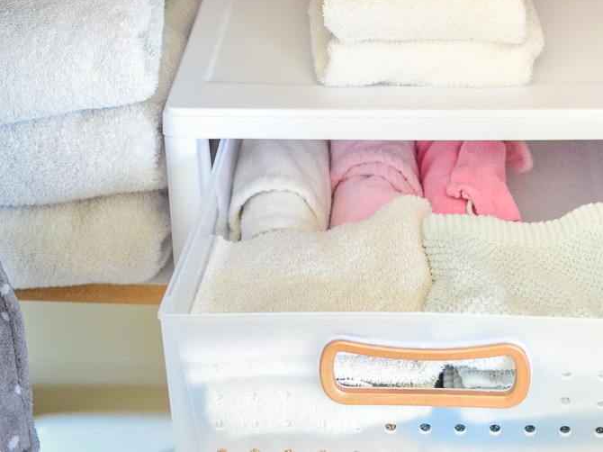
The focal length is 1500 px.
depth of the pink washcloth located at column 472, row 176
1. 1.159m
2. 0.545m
1. 1.159m
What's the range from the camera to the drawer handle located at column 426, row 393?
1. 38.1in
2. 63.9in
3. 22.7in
1. 38.1in
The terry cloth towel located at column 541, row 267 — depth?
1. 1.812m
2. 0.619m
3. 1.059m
3. 1.059m
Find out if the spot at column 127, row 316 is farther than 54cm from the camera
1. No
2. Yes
2. Yes
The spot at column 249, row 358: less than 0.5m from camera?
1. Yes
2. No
2. No
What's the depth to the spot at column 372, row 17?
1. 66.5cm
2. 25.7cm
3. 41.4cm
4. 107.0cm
4. 107.0cm
